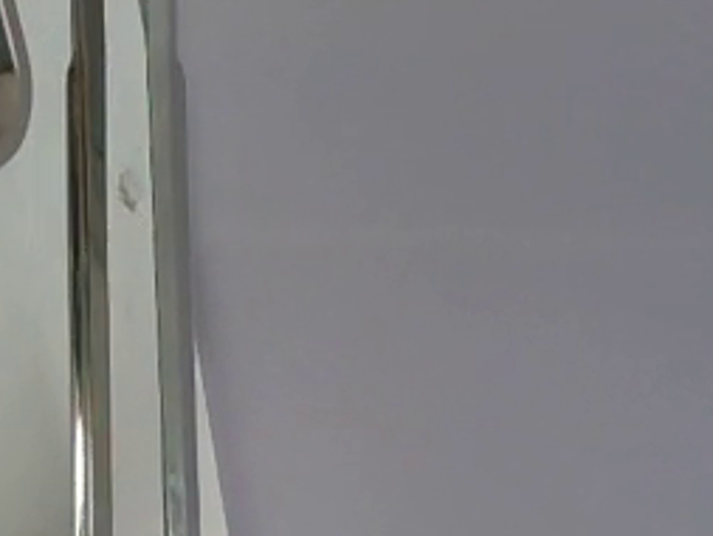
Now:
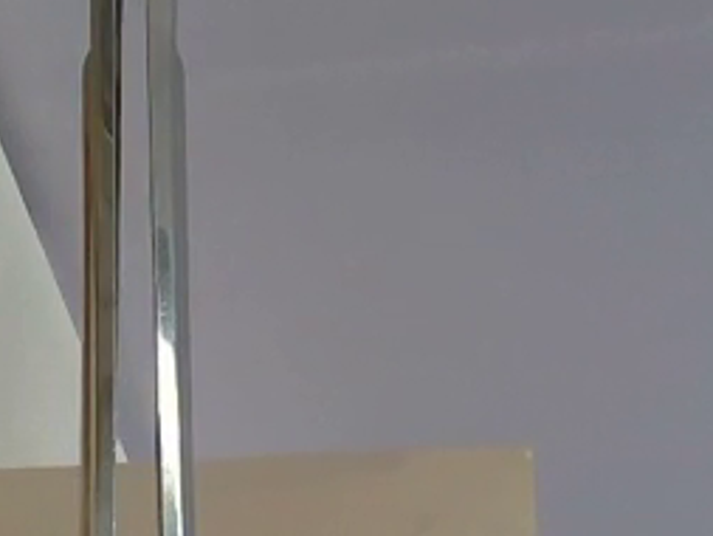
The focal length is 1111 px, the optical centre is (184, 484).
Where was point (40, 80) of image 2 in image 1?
[230, 206]
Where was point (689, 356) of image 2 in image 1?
out of view
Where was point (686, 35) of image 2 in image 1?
out of view
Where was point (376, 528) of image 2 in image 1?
out of view
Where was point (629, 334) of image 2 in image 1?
out of view
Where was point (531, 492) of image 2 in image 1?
out of view
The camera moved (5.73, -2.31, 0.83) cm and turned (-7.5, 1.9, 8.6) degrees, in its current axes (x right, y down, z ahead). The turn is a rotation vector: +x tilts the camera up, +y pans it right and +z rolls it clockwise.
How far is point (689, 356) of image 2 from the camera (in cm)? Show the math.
Same point in image 1: out of view, so can't triangulate
Depth ≈ 66.9 cm
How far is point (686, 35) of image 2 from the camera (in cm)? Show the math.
Same point in image 1: out of view, so can't triangulate
Depth ≈ 53.2 cm
